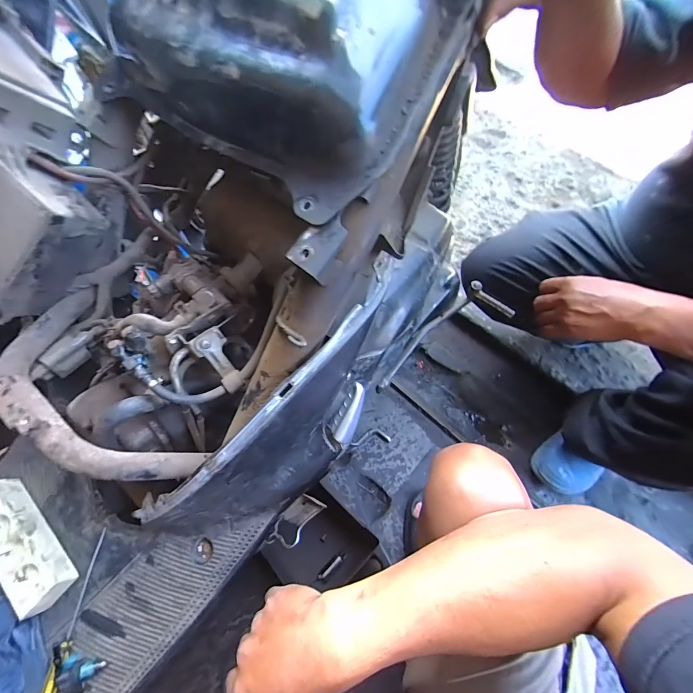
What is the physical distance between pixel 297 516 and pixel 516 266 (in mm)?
599

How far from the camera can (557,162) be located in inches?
46.50

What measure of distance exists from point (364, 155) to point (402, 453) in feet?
2.115

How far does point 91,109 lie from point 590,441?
0.845 m

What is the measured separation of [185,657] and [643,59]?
3.715 ft

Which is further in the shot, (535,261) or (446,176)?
(535,261)

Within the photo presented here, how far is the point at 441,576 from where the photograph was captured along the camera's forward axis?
26.6cm

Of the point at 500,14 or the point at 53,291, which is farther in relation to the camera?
the point at 53,291

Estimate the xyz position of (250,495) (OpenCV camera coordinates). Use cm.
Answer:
(-11.5, 17.7, 39.9)

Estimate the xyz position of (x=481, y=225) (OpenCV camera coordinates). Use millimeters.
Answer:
(434, -388, 1079)

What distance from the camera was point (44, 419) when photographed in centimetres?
29.6

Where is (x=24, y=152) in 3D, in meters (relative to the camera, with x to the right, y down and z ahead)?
(-0.305, -0.184, 0.318)

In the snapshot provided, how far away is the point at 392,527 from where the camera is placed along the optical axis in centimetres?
68.8

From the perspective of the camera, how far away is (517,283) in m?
0.668

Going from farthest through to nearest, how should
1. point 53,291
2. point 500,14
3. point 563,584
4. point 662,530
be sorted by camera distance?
point 662,530 → point 53,291 → point 500,14 → point 563,584

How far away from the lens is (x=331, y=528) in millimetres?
677

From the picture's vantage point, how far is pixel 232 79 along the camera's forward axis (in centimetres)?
23.9

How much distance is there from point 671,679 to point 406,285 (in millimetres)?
370

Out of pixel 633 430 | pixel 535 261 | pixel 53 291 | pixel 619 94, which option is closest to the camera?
pixel 53 291

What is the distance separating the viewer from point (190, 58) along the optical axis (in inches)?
9.84

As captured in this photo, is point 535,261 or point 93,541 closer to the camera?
point 93,541

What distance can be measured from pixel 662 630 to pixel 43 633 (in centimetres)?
64.9

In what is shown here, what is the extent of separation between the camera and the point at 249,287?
40.8cm
